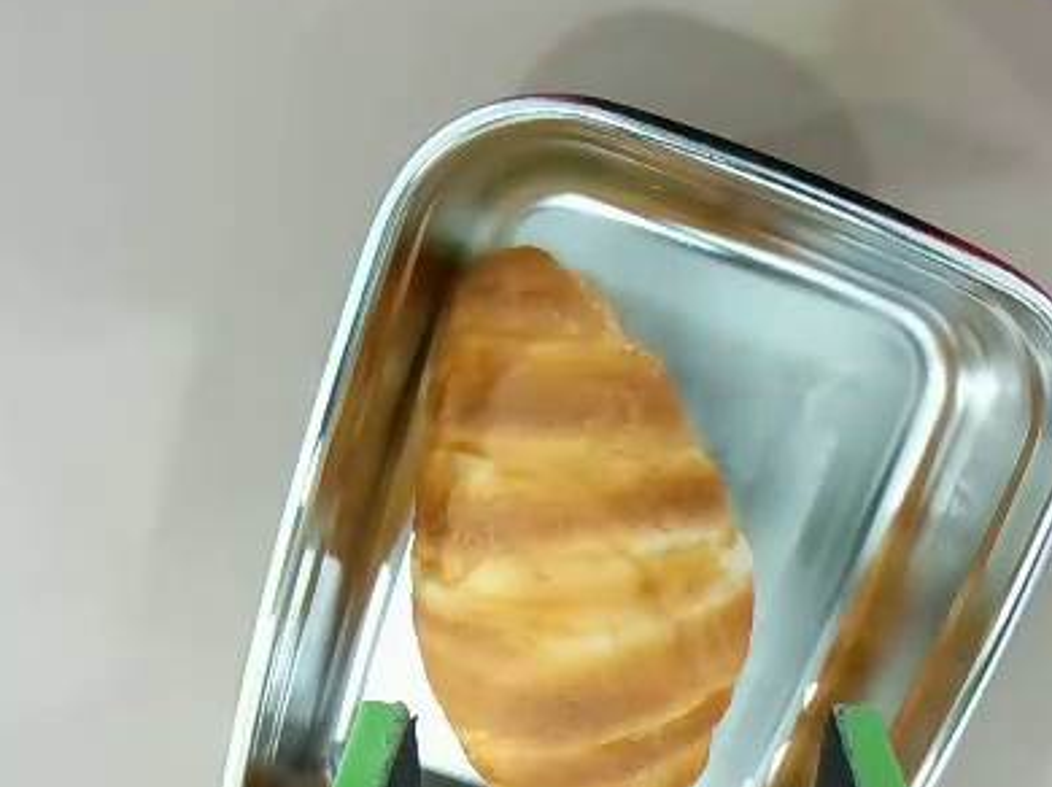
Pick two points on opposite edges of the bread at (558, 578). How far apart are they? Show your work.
Actual span ≈ 6.6 cm
Edge pixels: (414, 578), (751, 578)
Span in pixels = 751 - 414 = 337 px
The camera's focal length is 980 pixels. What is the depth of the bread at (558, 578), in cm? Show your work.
Distance = focal length · actual span / span in pixels = 980 · 6.6 / 337 = 19.2 cm
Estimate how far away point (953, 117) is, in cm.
19.7
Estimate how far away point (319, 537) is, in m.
0.178
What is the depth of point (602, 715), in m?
0.182
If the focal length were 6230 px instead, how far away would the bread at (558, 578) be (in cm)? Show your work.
Distance = focal length · actual span / span in pixels = 6230 · 6.6 / 337 = 122.0 cm
